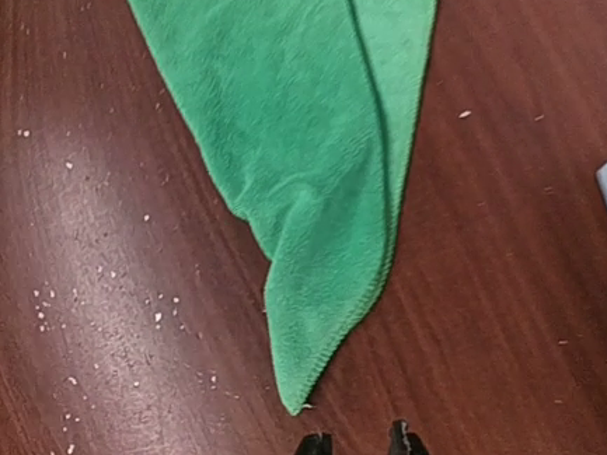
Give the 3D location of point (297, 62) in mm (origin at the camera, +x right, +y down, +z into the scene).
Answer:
(-5, -107, 296)

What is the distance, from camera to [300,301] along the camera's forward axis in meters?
0.26

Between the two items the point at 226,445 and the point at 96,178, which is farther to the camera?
the point at 96,178

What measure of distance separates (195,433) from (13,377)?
13.6 centimetres

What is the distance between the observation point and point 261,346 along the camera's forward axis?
27.1 cm

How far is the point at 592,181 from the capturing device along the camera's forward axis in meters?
0.28

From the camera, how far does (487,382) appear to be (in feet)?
0.84

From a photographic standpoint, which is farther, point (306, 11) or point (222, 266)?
point (306, 11)

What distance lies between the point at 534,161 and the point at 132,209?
26.0 centimetres

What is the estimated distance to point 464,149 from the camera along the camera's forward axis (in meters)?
0.28

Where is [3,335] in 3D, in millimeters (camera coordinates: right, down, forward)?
(-209, 76, 281)

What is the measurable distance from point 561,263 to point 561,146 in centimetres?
8.0

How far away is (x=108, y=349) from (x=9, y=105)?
0.20 m

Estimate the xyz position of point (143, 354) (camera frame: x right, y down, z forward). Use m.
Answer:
(-0.098, 0.078, 0.274)

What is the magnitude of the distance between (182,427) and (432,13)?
1.049 ft

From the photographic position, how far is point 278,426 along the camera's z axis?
261 millimetres

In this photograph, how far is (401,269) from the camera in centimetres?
27.3

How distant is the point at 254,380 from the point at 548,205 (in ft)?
0.69

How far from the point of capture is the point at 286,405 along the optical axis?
254 millimetres

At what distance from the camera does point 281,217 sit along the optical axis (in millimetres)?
276
